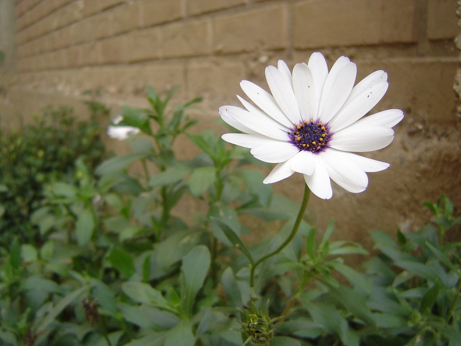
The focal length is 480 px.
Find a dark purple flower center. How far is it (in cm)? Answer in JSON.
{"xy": [309, 136], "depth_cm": 17.4}
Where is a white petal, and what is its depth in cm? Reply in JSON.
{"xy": [258, 123], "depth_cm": 16.6}
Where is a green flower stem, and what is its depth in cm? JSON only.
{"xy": [287, 239], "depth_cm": 17.1}
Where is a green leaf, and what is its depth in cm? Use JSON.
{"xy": [194, 274], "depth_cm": 21.7}
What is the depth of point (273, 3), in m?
0.32
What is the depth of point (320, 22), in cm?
29.3
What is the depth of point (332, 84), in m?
0.17
